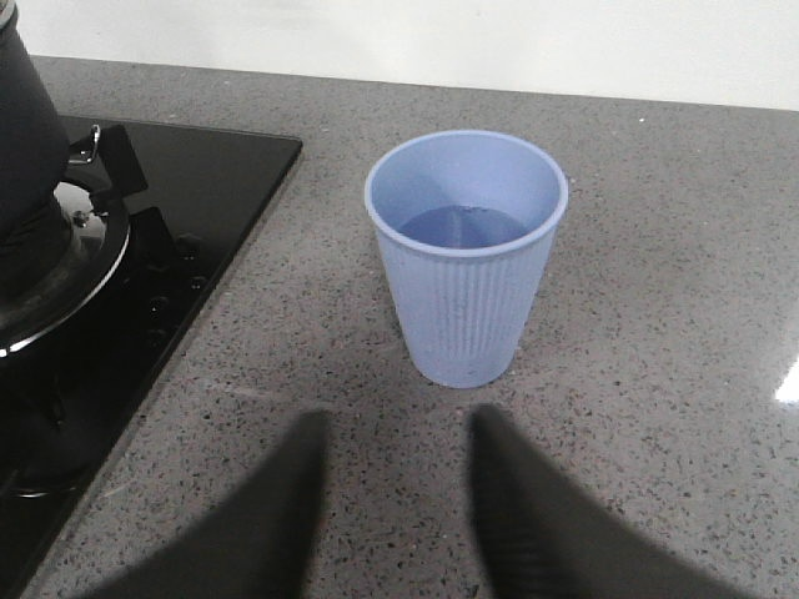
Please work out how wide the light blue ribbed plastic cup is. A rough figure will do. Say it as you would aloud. seven centimetres
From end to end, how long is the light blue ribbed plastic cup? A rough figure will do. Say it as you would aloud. eleven centimetres
